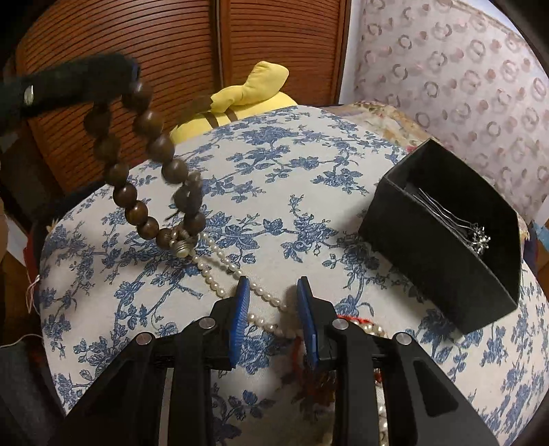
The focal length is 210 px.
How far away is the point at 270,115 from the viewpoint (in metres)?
0.291

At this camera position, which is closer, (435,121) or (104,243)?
(104,243)

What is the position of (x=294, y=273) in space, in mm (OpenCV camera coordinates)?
(14, 28, 137)

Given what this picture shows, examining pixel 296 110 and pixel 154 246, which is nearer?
pixel 154 246

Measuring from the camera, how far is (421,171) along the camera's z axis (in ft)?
0.582

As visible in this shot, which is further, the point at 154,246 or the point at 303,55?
the point at 303,55

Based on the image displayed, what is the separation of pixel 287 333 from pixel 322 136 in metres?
0.237

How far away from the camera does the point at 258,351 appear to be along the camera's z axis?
0.106 m

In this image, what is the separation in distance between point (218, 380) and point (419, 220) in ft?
0.480

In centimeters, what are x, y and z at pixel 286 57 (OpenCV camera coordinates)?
(5.7, -75.8, 69.3)

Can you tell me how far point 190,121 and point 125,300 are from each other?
464 mm

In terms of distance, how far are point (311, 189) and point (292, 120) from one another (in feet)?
0.519

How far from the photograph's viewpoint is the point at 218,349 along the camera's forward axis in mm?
64

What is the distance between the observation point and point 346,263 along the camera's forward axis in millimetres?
140

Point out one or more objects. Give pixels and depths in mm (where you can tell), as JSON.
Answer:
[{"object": "bed", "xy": [281, 192], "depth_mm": 183}, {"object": "red cord", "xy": [353, 321]}, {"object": "pearl necklace", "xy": [220, 292]}, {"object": "black box", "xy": [443, 254], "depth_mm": 94}, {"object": "brown bead bracelet", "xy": [148, 178]}]

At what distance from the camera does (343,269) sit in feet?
0.451

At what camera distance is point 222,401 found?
0.284 feet

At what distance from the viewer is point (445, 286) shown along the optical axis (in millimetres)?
101
